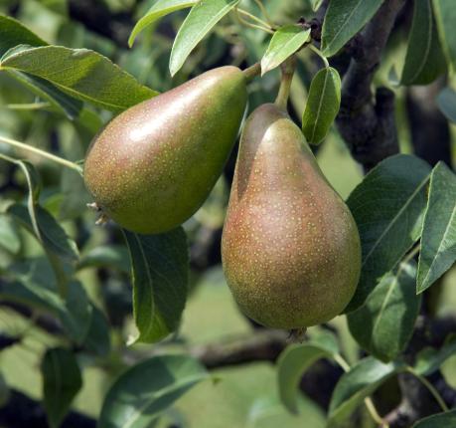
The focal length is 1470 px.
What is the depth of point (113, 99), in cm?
67.5
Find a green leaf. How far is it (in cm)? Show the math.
Location: (388, 216)
Opposite edges: (353, 310), (406, 154)
Size in the image = √((406 − 353)² + (310 − 154)²) = 165 px
Real size ≈ 7.6 cm
Distance = focal length × real size ÷ size in the image = 1470 × 7.6 ÷ 165 = 67.7 cm
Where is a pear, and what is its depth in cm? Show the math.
Location: (287, 229)
Opposite edges: (263, 106), (303, 326)
Size in the image = √((303 − 263)² + (326 − 106)²) = 224 px
Real size ≈ 9.3 cm
Distance = focal length × real size ÷ size in the image = 1470 × 9.3 ÷ 224 = 61.0 cm
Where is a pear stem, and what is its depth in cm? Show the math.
Location: (285, 83)
Opposite edges: (280, 107), (292, 56)
Size in the image = √((292 − 280)² + (107 − 56)²) = 52 px
Real size ≈ 2.3 cm
Distance = focal length × real size ÷ size in the image = 1470 × 2.3 ÷ 52 = 65.0 cm
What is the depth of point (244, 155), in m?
0.64
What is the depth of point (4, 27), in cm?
70.5
